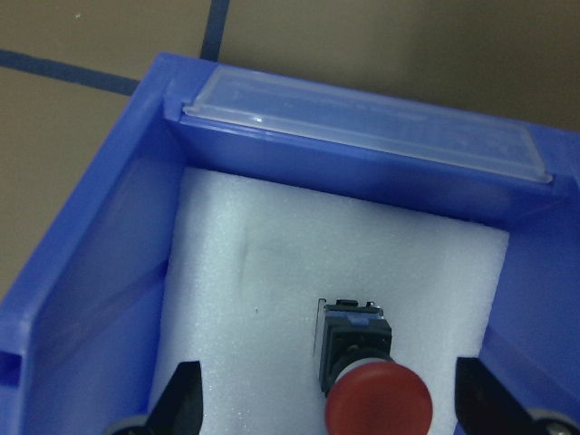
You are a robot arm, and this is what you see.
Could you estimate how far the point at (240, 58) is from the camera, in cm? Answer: 23.9
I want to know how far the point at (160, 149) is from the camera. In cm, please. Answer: 18.2
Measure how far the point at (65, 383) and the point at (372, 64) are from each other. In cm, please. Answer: 21.2
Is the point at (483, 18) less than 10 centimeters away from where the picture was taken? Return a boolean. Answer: false
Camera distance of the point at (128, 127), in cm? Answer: 16.3
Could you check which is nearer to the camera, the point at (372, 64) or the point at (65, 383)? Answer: point at (65, 383)
